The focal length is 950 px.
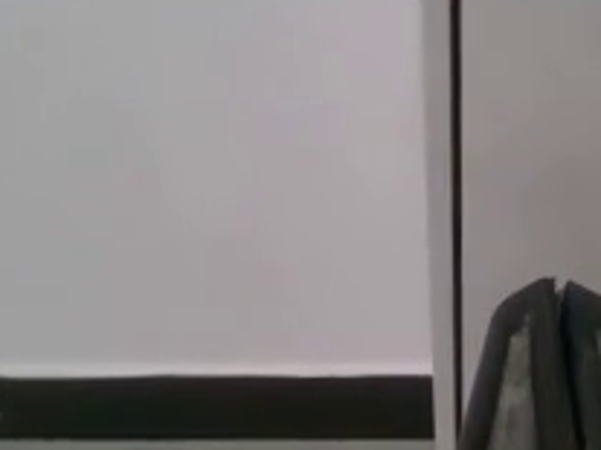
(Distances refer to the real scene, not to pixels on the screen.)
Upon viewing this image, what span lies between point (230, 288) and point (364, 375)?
0.423 feet

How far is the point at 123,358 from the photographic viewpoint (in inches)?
31.97

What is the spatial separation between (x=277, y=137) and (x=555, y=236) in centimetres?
34.4

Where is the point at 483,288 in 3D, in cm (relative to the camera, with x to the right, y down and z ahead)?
(7.3, 2.5, 37.5)

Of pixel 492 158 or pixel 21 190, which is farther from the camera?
pixel 21 190

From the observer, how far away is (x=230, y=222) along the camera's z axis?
723 millimetres

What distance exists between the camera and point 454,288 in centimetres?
37.5

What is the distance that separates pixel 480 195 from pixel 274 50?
0.319m

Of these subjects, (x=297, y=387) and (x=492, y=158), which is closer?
(x=492, y=158)

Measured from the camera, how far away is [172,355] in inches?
31.63

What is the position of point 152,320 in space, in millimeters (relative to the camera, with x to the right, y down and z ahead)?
(-114, 78, 786)

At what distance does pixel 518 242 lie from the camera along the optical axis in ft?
1.187

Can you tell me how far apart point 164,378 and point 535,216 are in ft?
1.693

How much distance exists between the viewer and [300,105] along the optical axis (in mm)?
663

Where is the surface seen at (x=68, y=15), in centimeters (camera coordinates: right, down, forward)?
(-14.0, -12.7, 65.6)

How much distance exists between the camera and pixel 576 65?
320 millimetres

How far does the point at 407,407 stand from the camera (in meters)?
0.789

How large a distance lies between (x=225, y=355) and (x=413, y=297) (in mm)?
166

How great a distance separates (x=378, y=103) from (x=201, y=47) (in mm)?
117

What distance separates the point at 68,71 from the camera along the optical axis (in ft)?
2.219
